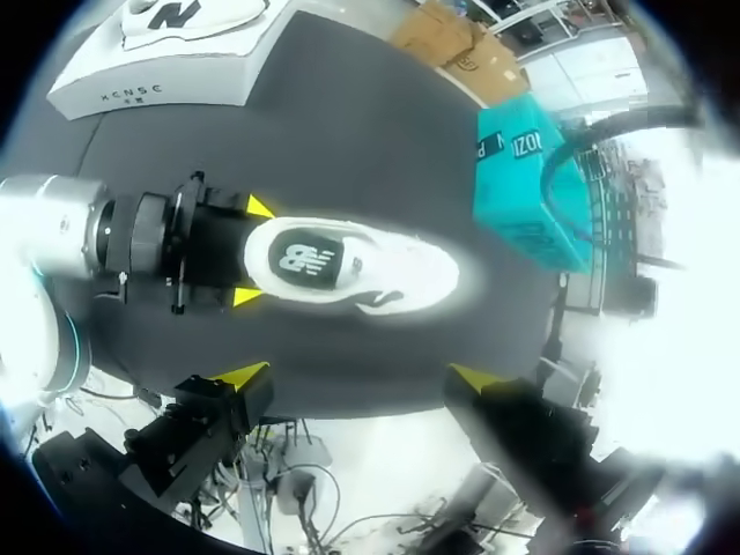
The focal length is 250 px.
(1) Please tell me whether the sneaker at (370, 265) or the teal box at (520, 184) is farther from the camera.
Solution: The more distant is the teal box.
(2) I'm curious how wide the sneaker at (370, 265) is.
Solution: 0.078 m
